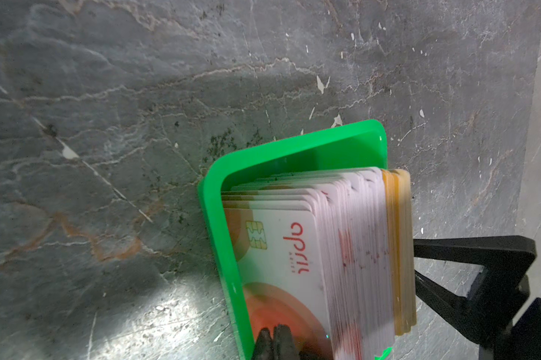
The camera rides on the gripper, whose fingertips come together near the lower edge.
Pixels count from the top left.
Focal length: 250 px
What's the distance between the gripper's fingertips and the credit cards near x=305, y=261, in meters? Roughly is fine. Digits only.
0.03
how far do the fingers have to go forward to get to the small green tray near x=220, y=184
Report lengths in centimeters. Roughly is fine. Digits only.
1
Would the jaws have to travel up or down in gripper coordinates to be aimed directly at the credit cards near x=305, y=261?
up
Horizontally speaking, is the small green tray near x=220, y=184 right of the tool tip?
no
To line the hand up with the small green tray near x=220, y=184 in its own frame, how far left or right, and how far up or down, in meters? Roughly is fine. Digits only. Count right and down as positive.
(-0.02, -0.06)
